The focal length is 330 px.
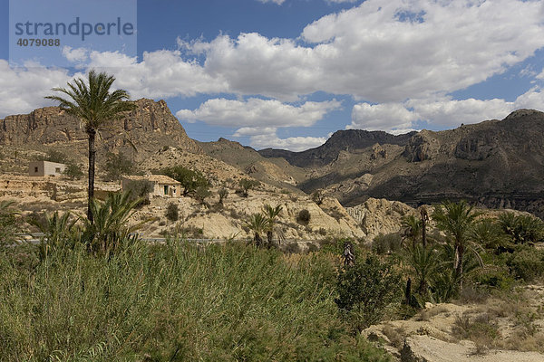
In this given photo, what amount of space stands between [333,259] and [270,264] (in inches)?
343

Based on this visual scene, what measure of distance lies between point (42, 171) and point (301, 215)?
35435 millimetres

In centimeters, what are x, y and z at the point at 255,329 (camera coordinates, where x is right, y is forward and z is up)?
(-28, 552, -248)

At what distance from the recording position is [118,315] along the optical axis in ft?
15.6

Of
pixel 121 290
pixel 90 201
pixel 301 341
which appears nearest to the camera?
pixel 121 290

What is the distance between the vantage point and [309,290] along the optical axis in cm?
913

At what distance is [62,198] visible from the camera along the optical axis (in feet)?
116

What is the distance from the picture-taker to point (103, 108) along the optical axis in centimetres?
1700

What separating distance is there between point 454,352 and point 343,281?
12.2ft

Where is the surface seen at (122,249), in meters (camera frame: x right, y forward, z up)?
(-3.68, 8.20, -1.69)

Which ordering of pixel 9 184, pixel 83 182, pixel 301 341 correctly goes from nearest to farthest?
pixel 301 341 < pixel 9 184 < pixel 83 182

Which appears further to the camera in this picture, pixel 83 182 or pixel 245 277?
pixel 83 182

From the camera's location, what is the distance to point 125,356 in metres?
4.18

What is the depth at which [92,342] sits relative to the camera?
4.38 meters

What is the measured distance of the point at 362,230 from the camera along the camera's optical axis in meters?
49.6

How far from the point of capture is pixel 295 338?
6.23 metres

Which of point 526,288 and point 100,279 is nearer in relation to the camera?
point 100,279

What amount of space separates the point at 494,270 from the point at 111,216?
22659 millimetres

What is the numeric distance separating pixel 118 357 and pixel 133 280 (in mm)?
1839

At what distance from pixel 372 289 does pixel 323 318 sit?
4.35 meters

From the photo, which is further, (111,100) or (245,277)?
(111,100)

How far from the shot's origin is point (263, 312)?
6.38m

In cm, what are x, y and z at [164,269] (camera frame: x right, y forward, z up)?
(-225, 696, -185)
